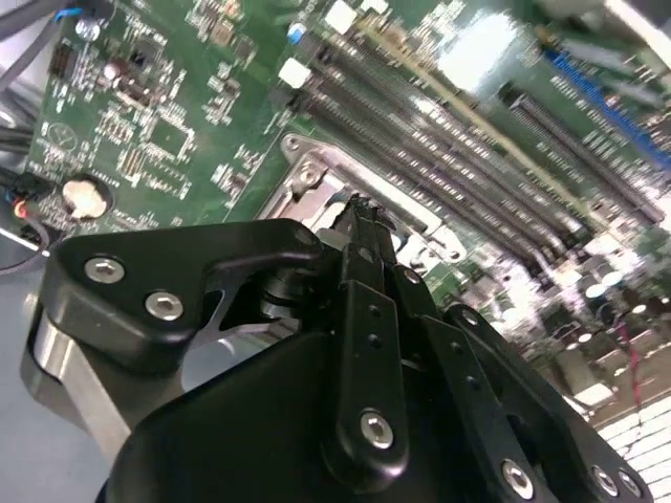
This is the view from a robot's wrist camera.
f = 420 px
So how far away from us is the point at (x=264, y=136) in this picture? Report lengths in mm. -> Its depth is about 176 mm.
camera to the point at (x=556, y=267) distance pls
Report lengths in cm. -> Maybe 18.8 cm.
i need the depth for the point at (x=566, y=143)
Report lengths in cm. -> 16.1 cm or so.
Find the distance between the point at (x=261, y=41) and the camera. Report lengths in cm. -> 15.5 cm.
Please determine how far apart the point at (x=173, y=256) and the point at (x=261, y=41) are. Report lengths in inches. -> 4.3 in
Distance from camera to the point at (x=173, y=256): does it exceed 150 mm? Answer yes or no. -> no
